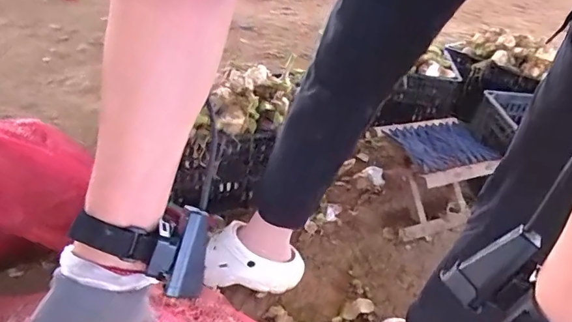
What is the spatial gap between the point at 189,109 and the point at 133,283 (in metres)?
0.144

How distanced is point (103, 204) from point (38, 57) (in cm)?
207.2

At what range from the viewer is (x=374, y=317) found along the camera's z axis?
0.794 meters

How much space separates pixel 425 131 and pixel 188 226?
2.862ft

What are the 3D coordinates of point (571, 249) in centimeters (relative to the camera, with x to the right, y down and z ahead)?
(18.9, 5.8, 27.8)

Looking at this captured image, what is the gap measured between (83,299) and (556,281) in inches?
13.62

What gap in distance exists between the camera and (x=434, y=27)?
1.826 ft

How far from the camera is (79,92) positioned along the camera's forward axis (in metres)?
1.546

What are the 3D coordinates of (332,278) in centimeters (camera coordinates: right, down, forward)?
(9.9, 24.7, 88.9)

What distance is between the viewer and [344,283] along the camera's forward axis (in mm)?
877

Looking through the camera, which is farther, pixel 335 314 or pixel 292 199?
pixel 335 314

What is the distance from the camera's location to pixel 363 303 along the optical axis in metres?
0.826

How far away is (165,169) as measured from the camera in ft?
1.072

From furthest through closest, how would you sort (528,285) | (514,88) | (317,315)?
(514,88) > (317,315) > (528,285)

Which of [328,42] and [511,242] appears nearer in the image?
[511,242]

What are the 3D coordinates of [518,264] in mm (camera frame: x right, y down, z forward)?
(171, 76, 309)

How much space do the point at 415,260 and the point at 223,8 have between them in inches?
32.87

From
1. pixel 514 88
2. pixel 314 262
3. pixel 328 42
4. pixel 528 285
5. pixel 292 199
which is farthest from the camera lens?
pixel 514 88

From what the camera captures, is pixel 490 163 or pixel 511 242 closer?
pixel 511 242

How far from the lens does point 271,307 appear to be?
0.797m

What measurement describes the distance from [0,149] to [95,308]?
624 millimetres

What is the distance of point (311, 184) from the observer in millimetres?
703

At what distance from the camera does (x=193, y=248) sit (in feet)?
1.080
